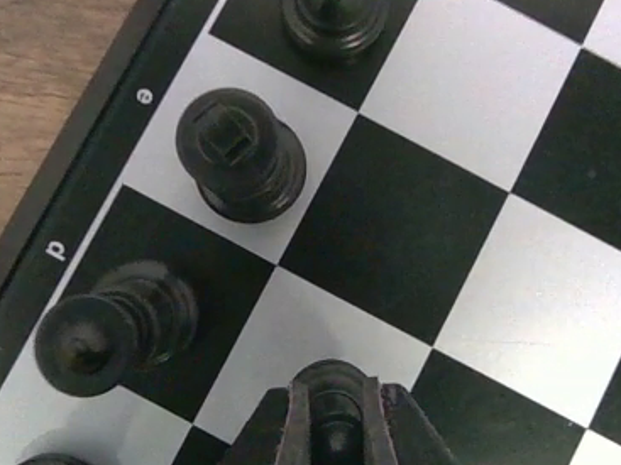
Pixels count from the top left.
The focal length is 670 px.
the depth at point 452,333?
0.120 m

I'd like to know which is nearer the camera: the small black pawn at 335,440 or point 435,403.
the small black pawn at 335,440

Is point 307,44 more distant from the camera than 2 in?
yes

